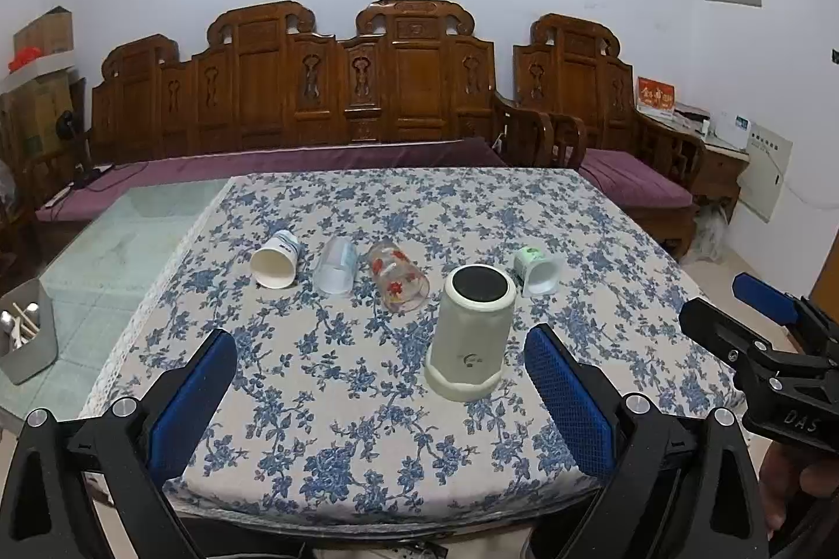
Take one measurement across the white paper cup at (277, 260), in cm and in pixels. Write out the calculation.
Real span ~ 6.6 cm
Endpoints: (263, 246), (294, 278)
Apparent span = sqrt((294 - 263)**2 + (278 - 246)**2) = 45 px
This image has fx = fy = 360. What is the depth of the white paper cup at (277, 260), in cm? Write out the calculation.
Depth = focal length * real span / apparent span = 360 * 6.6 / 45 = 52.8 cm
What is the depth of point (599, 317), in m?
0.445
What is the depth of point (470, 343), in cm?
31.5
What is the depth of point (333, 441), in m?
0.313
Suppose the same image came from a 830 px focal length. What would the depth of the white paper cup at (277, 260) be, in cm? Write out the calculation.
Depth = focal length * real span / apparent span = 830 * 6.6 / 45 = 121.7 cm
